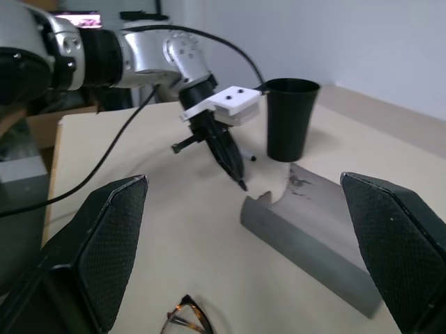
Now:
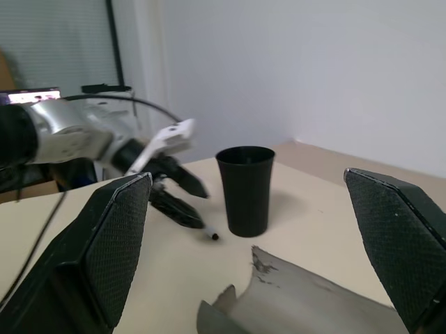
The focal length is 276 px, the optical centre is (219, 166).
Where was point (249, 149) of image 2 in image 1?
[295, 80]
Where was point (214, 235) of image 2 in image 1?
[253, 157]
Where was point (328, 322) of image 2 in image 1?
[348, 226]
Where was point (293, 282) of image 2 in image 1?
[322, 196]
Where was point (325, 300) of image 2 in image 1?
[348, 212]
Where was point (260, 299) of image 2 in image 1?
[293, 205]
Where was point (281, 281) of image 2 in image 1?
[312, 194]
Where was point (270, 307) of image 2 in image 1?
[301, 211]
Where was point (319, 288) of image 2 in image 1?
[344, 203]
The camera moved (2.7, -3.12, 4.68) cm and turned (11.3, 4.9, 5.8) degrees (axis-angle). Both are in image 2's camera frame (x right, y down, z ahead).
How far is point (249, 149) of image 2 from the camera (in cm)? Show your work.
In image 1: (295, 80)
Lens distortion: small
Corrected for the turn = (295, 80) rotated by (-11.3, -4.9, -5.8) degrees = (262, 132)
Disparity in y = 132 − 149 = -17 px
Pixels from centre = 132 − 166 = -34 px
Depth = (focal length × move down − pixels from centre × move ahead) ÷ disparity = (276 × (-3.12) − (-34) × 4.68) ÷ (-17) = (-861.12 − (-159.12)) ÷ (-17) = -702 ÷ (-17) = 41.3 cm
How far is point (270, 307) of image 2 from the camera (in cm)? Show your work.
In image 1: (301, 211)
Lens distortion: small
Corrected for the turn = (301, 211) rotated by (-11.3, -4.9, -5.8) degrees = (286, 260)
Disparity in y = 260 − 307 = -47 px
Pixels from centre = 260 − 166 = 94 px
Depth = (focal length × move down − pixels from centre × move ahead) ÷ disparity = (276 × (-3.12) − 94 × 4.68) ÷ (-47) = (-861.12 − 439.92) ÷ (-47) = -1301.04 ÷ (-47) = 27.7 cm
